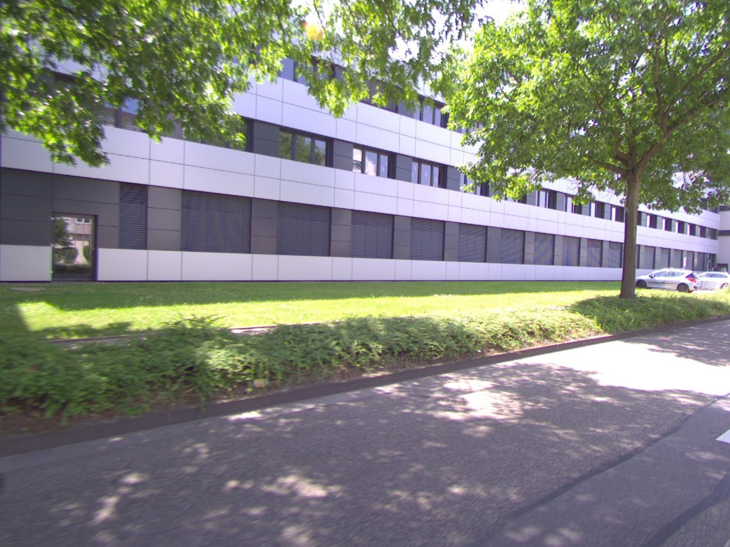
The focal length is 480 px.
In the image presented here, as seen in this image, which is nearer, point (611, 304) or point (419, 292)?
point (611, 304)

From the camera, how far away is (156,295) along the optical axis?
44.4 feet

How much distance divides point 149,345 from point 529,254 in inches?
1203

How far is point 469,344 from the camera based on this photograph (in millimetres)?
7549

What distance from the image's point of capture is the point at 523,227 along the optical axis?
31.7 m

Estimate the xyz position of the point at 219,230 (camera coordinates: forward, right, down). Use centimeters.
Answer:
(1918, -571, -164)

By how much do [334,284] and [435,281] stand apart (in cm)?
678

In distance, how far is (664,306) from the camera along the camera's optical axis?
12.6 meters

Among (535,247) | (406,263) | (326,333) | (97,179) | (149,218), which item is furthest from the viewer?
(535,247)

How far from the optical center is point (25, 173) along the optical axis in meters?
15.3

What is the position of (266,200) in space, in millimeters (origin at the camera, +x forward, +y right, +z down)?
(20230, -4107, -2962)

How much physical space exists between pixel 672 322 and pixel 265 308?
10826mm

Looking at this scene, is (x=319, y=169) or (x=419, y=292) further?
(x=319, y=169)

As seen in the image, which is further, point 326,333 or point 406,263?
point 406,263

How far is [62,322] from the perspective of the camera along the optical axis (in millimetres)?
9100

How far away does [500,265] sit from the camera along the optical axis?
30158 mm

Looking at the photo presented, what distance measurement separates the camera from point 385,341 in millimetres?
6888

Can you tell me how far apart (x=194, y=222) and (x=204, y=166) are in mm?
2101

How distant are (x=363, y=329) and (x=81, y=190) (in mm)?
13551

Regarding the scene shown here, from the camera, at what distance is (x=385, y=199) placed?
24057 millimetres

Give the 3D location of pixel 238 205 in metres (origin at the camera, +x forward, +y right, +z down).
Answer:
(19.64, -5.09, -2.68)

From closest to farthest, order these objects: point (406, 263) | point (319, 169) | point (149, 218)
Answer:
point (149, 218)
point (319, 169)
point (406, 263)

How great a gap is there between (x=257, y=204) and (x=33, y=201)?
24.5 ft
